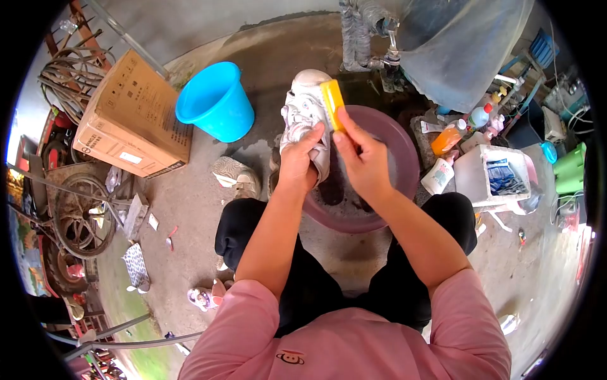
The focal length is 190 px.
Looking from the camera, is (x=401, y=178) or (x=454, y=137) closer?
(x=454, y=137)

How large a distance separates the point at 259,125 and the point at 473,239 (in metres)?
0.946

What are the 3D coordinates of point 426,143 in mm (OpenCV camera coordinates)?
(422, -139, 560)

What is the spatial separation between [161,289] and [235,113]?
111.0 cm

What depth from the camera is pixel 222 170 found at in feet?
2.803

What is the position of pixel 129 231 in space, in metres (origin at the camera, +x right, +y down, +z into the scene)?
(-1.194, 0.324, 0.897)

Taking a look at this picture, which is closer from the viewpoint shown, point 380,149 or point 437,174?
point 380,149

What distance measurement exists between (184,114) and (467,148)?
1.158 m

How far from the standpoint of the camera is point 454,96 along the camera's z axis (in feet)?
1.412

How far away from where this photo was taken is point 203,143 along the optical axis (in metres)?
0.993

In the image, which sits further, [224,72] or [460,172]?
[224,72]

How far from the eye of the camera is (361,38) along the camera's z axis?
0.470 m

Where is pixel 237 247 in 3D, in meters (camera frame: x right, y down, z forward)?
(-0.118, 0.114, 0.323)

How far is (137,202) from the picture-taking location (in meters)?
0.829

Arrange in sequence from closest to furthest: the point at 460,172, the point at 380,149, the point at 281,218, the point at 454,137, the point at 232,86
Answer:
the point at 380,149, the point at 281,218, the point at 454,137, the point at 460,172, the point at 232,86

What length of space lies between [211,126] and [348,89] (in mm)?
772

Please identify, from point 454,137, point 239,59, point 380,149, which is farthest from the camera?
point 239,59

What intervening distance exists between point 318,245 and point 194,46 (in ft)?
6.255

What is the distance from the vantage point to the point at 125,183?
1.050 m

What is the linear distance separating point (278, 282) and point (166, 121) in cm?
98.1

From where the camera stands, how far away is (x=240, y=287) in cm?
25.1

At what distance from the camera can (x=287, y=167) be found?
0.876 ft

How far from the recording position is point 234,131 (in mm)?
837
